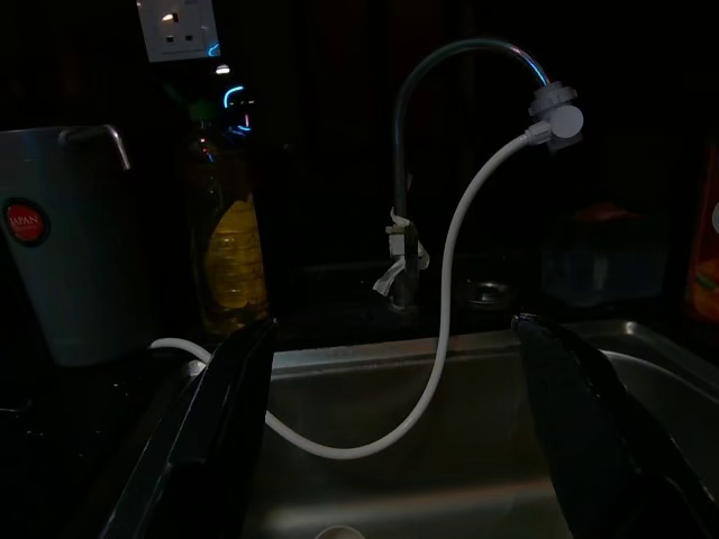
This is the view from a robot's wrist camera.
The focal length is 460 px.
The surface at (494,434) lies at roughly 514 millimeters from the camera.
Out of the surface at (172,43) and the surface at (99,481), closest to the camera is the surface at (99,481).
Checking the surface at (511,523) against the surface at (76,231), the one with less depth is the surface at (76,231).
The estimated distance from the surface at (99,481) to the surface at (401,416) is 298 millimeters.
